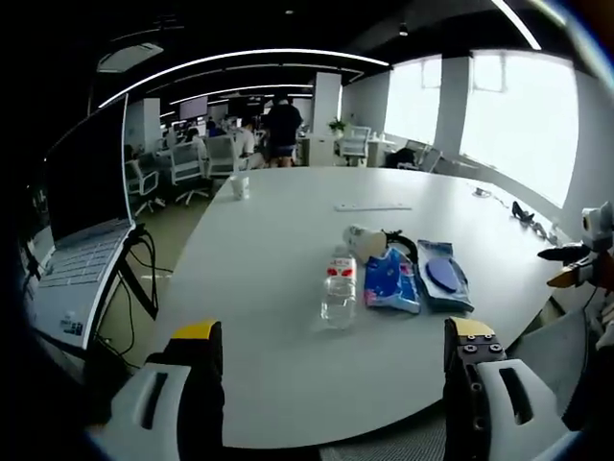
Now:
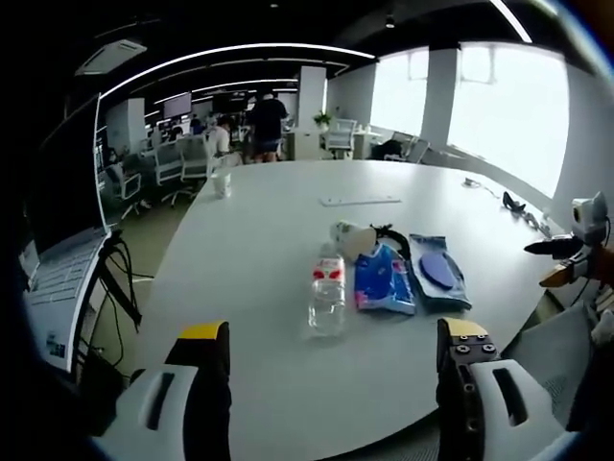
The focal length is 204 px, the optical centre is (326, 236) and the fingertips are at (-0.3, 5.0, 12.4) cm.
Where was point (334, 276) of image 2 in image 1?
[346, 274]
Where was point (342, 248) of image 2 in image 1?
[354, 250]
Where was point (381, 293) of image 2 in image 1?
[388, 292]
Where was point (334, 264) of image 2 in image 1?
[346, 263]
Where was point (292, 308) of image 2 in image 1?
[304, 304]
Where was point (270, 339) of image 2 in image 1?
[282, 331]
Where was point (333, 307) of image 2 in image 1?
[345, 301]
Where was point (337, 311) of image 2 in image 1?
[348, 305]
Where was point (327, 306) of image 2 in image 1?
[340, 300]
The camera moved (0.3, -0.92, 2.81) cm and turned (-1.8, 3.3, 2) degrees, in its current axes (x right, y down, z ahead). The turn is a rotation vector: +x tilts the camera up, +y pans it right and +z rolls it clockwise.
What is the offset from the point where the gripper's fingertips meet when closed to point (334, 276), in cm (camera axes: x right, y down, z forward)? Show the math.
In image 1: (346, 274)
Lens distortion: small
Without the rotation = (346, 274) rotated by (1.8, -3.3, -2) degrees = (335, 267)
Shift in y = 267 − 276 = -9 px, too small to triangulate
Estimated depth ≈ 29.2 cm
Right of the camera = (x − centre x) × depth / focal length = (334 − 326) × 29.2 / 204 = 1.1 cm
Down from the camera = (y − centre y) × depth / focal length = (276 − 236) × 29.2 / 204 = 5.7 cm
From the fingertips = (right, down, depth) − fingertips = (1.1, 5.7, 29.2) − (-0.3, 5.0, 12.4) = (1.4, 0.7, 16.8) cm
Would closing now pinch that exact spot? no
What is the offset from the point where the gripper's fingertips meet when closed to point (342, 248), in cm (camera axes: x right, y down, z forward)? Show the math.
In image 1: (354, 250)
Lens distortion: small
Without the rotation = (354, 250) rotated by (1.8, -3.3, -2) degrees = (342, 243)
Shift in y = 243 − 248 = -5 px, too small to triangulate
Estimated depth ≈ 39.0 cm
Right of the camera = (x − centre x) × depth / focal length = (342 − 326) × 39.0 / 204 = 3.1 cm
Down from the camera = (y − centre y) × depth / focal length = (248 − 236) × 39.0 / 204 = 2.3 cm
From the fingertips = (right, down, depth) − fingertips = (3.1, 2.3, 39.0) − (-0.3, 5.0, 12.4) = (3.4, -2.7, 26.6) cm
Would closing now pinch that exact spot? no
